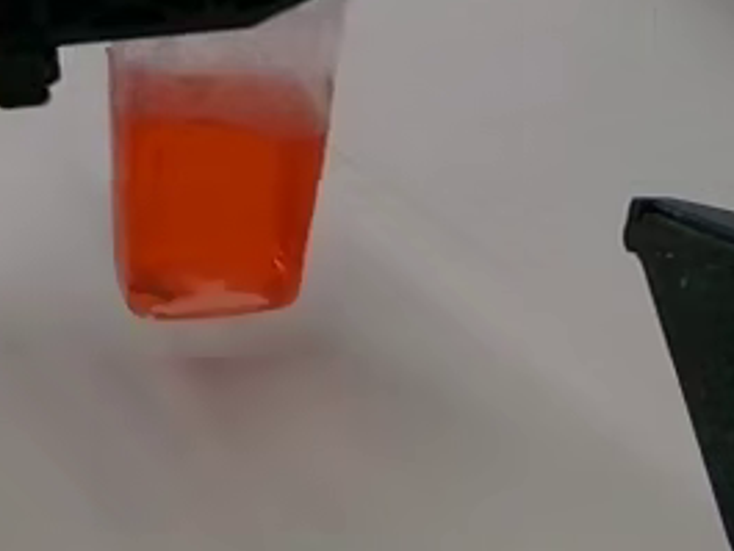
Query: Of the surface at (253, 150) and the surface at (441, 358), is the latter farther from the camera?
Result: yep
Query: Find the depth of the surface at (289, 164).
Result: 30.1 cm
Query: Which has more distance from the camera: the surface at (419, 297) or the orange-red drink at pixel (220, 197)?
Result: the surface at (419, 297)
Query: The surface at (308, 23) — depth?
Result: 26.6 cm
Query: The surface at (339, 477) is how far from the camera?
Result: 31.9 cm
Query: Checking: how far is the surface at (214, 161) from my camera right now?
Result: 29.3 cm
